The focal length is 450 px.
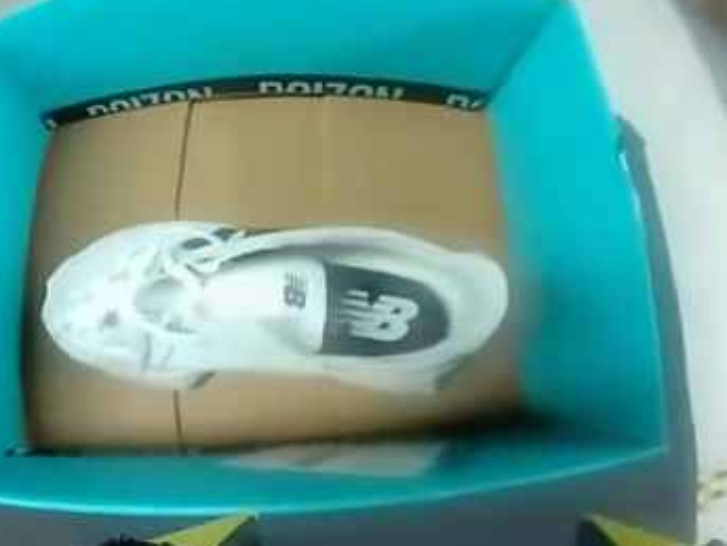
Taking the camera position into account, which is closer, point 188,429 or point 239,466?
point 239,466

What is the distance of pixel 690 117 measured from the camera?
58.49 inches

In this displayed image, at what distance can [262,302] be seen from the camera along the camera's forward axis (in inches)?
9.02

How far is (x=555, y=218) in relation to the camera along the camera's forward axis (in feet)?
0.883

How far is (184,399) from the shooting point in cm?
28.6

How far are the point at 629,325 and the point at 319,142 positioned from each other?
25.9 cm

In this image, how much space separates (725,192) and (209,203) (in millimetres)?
1985

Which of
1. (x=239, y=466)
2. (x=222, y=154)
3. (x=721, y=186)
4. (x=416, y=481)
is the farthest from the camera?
(x=721, y=186)

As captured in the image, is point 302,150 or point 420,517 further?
point 302,150

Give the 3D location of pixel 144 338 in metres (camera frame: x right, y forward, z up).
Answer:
(-0.120, 0.220, -0.030)

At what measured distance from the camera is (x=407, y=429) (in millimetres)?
296

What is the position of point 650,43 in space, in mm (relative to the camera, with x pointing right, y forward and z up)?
(1245, 1565, 1159)

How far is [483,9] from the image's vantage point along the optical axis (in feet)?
0.837

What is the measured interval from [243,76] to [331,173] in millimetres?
109

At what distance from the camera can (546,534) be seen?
29.2 centimetres

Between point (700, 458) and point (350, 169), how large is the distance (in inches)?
61.80

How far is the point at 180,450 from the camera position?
10.83 inches

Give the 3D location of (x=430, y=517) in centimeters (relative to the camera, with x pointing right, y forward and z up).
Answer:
(4.6, 28.8, -17.8)

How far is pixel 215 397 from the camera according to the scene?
0.950 ft

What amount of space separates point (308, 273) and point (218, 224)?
11.8cm

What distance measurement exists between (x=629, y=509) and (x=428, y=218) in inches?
12.29

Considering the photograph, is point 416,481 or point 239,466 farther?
point 239,466

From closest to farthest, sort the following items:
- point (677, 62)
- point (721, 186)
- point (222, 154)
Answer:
point (222, 154) < point (721, 186) < point (677, 62)
